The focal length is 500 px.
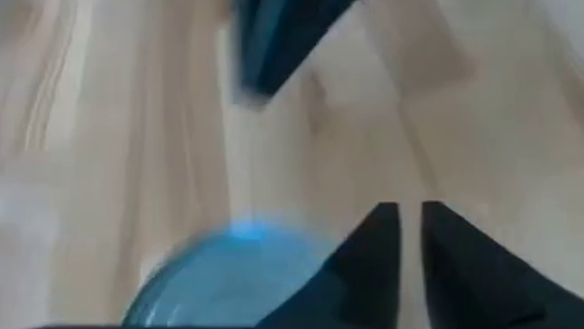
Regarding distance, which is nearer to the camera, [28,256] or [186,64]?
[28,256]

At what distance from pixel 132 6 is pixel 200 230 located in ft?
0.634

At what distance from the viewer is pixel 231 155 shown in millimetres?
257

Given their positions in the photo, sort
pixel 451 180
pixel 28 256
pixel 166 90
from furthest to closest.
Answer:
pixel 166 90
pixel 28 256
pixel 451 180

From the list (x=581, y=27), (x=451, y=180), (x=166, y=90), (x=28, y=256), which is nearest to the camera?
(x=451, y=180)

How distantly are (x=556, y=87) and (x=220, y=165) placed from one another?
16.7cm

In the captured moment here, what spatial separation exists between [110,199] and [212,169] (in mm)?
53

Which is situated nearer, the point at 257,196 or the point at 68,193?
the point at 257,196

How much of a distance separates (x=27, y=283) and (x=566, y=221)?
9.37 inches

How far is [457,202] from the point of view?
20.5 cm

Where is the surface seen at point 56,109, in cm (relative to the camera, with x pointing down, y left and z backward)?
(-3.3, 13.6, -31.6)

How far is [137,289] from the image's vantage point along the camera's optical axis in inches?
9.09

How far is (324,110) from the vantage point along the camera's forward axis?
255mm

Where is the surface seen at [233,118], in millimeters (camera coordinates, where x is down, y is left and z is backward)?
(-24, 30, -271)

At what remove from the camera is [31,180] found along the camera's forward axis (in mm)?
289

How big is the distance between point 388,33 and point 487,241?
8.31 inches

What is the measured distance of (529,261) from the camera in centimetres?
18.3

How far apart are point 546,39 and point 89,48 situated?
279 mm

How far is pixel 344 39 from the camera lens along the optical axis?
280mm

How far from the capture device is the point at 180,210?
0.811ft

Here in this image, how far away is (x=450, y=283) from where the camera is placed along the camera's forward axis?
78 millimetres

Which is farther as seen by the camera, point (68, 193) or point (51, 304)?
point (68, 193)

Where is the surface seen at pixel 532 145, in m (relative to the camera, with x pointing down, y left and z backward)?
(-0.008, -0.106, -0.209)
